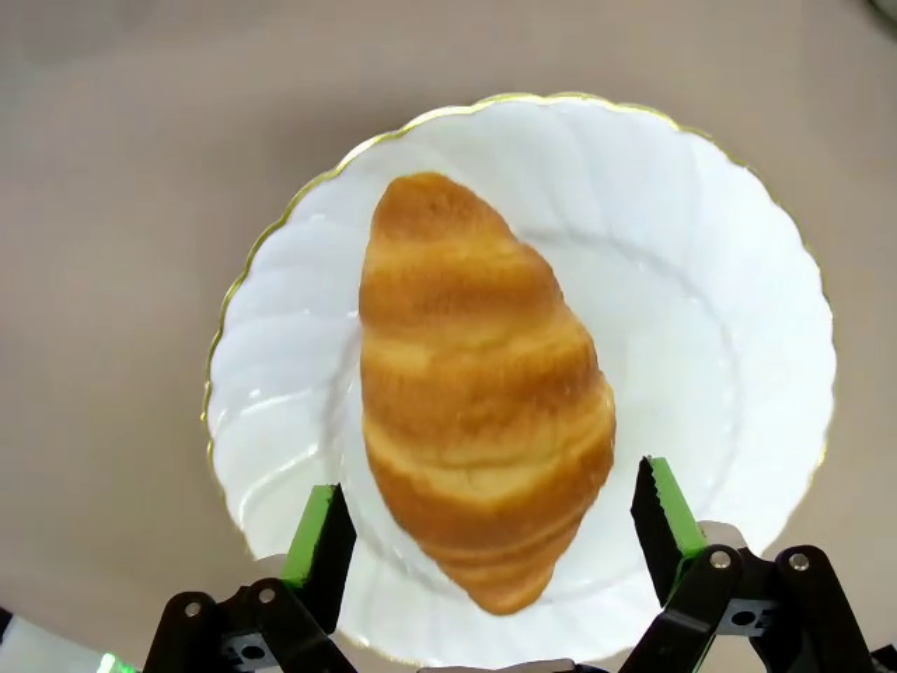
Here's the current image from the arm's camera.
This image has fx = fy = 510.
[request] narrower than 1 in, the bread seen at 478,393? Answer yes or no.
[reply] no
